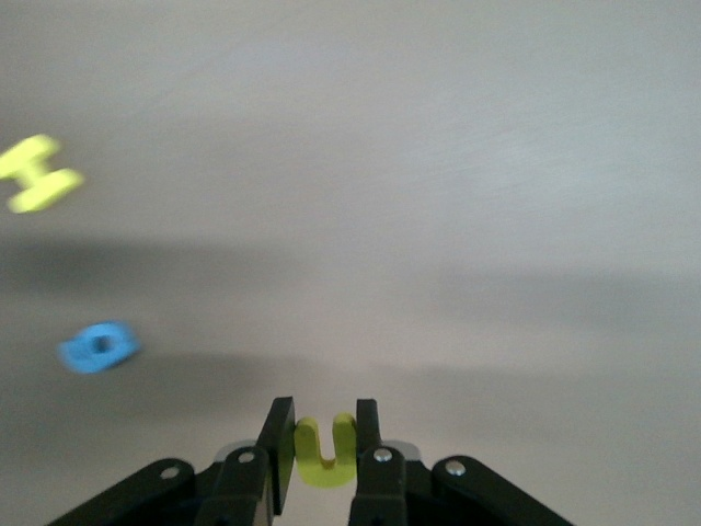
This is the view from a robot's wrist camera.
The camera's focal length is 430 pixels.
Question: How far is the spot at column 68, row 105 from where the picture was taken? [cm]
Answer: 21.9cm

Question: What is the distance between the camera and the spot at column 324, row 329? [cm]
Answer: 23.9cm

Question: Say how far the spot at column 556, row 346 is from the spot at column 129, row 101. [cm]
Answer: 27.2cm

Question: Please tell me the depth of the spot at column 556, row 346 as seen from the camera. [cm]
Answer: 24.6cm

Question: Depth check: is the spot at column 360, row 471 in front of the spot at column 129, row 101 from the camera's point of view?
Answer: yes

